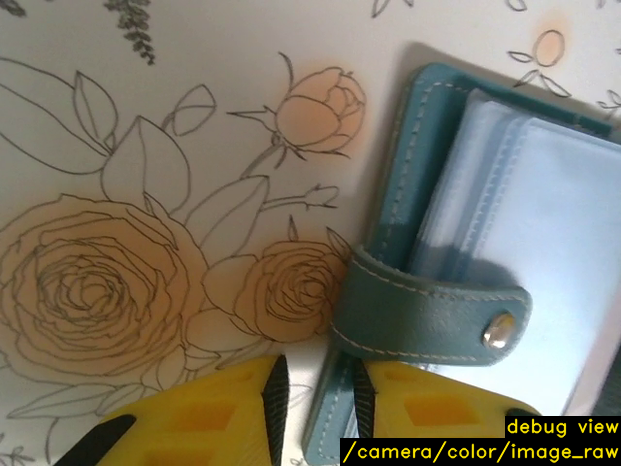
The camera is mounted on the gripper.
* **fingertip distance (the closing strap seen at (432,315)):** 3.2 centimeters
